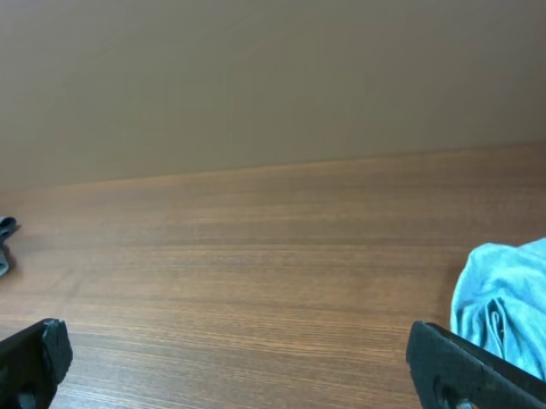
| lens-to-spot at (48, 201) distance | 0.70 metres |
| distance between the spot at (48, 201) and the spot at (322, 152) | 0.54 metres |
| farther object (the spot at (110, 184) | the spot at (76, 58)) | the spot at (110, 184) |
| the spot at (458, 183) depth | 0.49 metres |
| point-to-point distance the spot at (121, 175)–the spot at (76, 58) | 0.23 metres |
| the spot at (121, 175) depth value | 0.73 metres |
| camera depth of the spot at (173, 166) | 0.69 metres |
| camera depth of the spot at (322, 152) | 0.62 metres |
